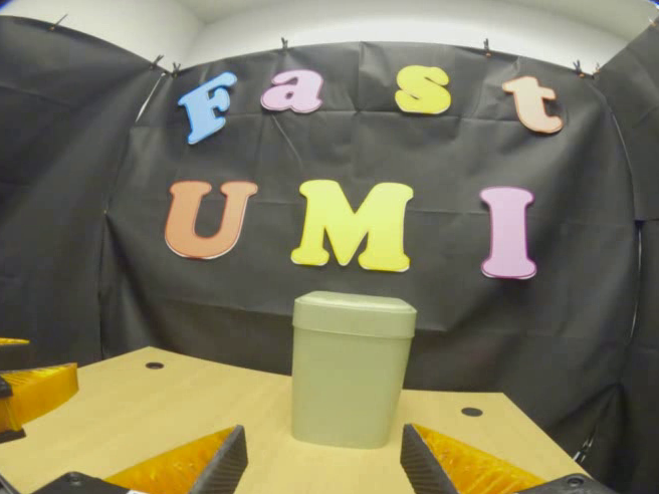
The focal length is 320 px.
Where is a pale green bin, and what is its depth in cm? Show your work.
Position in the image: (355, 329)
Edge pixels: (294, 364), (404, 375)
Size in pixels = √((404 − 294)² + (375 − 364)²) = 111 px
True size ≈ 18.6 cm
Depth = focal length × true size ÷ size in pixels = 320 × 18.6 ÷ 111 = 53.6 cm
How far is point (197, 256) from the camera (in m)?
0.980
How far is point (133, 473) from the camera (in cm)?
8.5
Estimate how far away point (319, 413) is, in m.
0.529
